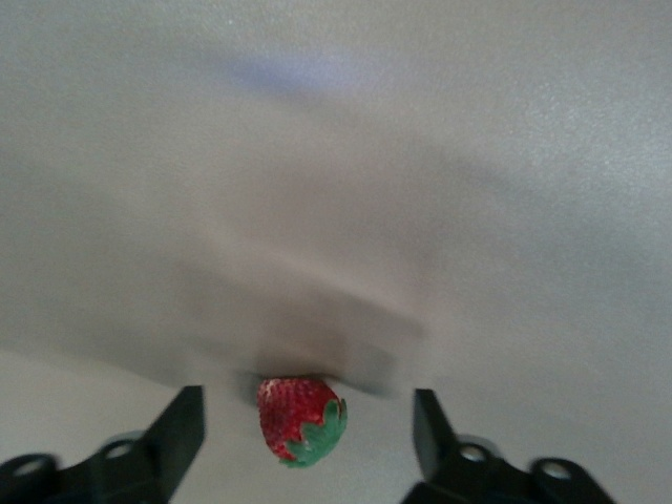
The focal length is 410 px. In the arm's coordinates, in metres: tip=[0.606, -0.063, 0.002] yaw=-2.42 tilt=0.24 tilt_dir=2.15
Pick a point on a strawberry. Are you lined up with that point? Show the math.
Strawberry: at (301, 414)
Going straight down, the gripper lands at: (311, 401)
Error right in the image ≈ -0.001 m
Error up in the image ≈ 0.012 m, after correcting for the viewing angle (in raw pixels, the point is below the landing spot)
Image right, in the arm's axes = (cos(yaw), sin(yaw)) = (cos(-2.42), sin(-2.42)) = (-0.751, -0.661)
Image up, in the arm's axes = (-sin(yaw), cos(yaw)) = (0.661, -0.751)
Move = error right × image right + error up × image up = -0.001 × (-0.751, -0.661) + 0.012 × (0.661, -0.751) = (0.009, -0.008) m
Target = tip + move = (0.606, -0.063) + (0.009, -0.008) = (0.615, -0.071) m
Length of the move = √(0.009² + (-0.008)²) = 0.012 m
Lined up (within 0.02 m)? 0.012 < 0.02, so yes
